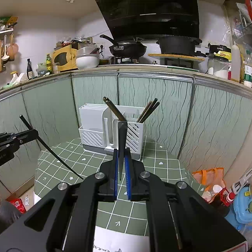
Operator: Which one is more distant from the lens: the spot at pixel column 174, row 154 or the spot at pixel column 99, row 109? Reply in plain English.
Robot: The spot at pixel column 174, row 154 is farther.
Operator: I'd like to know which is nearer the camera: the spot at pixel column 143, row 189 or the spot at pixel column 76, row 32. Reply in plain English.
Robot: Pretty sure it's the spot at pixel column 143, row 189.
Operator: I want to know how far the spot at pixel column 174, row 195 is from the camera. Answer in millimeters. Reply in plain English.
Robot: 64 mm, roughly.
